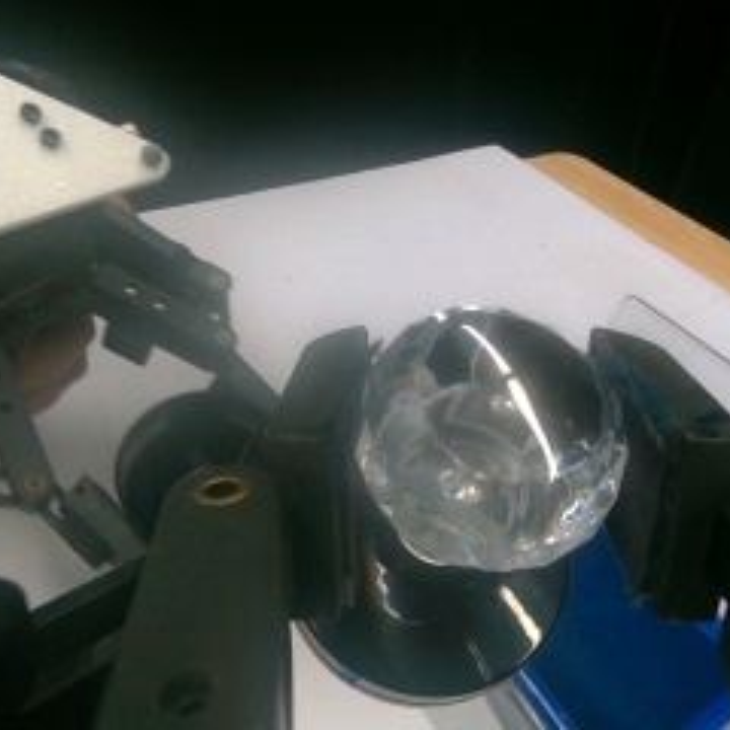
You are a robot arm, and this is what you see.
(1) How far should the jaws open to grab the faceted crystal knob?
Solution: 1.3 inches
